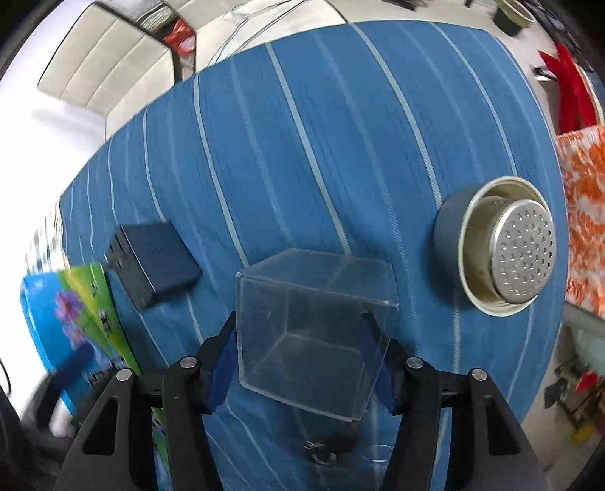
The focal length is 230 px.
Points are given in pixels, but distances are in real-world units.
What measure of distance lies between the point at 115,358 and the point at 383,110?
334mm

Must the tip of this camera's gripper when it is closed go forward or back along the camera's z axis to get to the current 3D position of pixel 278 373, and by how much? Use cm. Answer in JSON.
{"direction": "back", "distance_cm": 3.6}

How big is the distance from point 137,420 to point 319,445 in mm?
194

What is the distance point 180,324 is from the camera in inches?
7.02

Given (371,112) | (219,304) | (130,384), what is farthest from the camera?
(219,304)

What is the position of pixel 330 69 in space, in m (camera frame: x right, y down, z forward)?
(0.020, -0.122, 0.115)

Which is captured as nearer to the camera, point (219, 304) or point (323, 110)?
point (323, 110)

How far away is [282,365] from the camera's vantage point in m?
0.092

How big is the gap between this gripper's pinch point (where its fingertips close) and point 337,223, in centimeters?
6.0

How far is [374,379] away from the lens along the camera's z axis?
0.261 feet

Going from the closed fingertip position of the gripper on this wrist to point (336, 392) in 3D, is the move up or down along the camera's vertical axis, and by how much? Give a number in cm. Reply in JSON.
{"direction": "down", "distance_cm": 2.2}

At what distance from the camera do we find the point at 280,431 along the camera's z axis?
17.8 cm

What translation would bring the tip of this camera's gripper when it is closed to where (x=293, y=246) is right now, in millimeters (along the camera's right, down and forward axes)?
(-5, -43, 13)

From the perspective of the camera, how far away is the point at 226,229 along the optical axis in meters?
0.151

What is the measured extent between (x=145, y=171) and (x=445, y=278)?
0.245m

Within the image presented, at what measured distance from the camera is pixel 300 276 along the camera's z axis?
97 millimetres

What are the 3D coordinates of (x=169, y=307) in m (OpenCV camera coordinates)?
(-0.115, 0.045, 0.178)

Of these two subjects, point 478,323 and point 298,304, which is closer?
point 298,304

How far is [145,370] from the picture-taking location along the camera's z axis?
8.29 inches

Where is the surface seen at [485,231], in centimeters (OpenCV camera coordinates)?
(8.0, -1.1, 7.7)

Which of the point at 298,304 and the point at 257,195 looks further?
the point at 257,195

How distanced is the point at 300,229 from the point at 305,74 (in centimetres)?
10.6

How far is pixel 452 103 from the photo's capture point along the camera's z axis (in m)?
0.101

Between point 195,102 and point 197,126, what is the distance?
0.081 ft

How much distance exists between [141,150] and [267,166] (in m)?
0.131

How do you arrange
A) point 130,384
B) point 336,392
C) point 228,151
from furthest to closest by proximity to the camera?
point 228,151, point 336,392, point 130,384

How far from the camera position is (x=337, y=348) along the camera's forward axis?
0.084 metres
